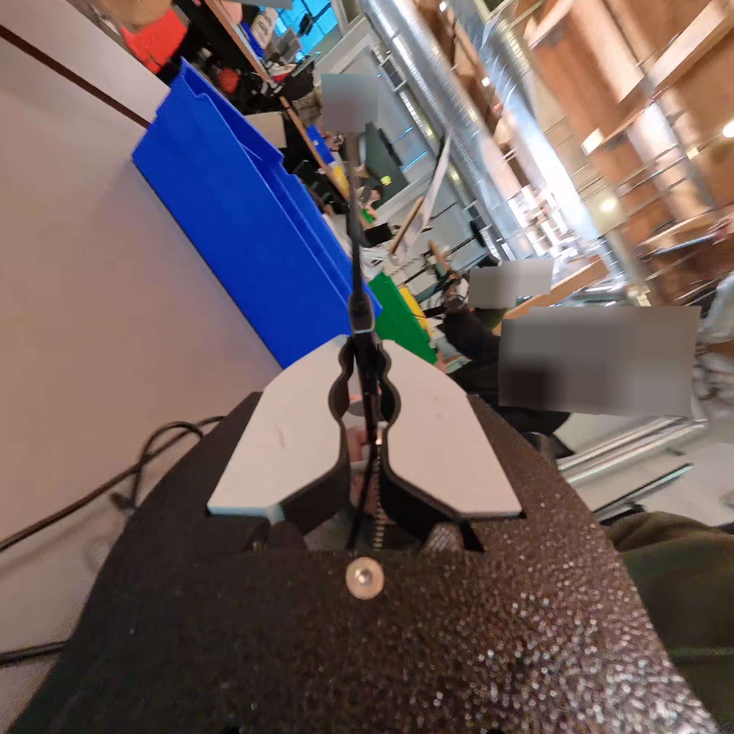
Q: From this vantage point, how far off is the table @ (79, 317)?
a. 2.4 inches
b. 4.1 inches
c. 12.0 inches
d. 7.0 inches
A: d
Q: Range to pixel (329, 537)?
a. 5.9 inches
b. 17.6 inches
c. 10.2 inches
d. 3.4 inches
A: c
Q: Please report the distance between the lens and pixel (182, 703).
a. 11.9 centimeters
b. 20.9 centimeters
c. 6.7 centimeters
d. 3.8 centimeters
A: d
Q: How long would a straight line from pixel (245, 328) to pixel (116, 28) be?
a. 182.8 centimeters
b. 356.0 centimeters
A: b
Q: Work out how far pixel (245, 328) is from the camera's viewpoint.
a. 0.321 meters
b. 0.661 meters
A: a
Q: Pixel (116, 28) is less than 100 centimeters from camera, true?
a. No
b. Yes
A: a
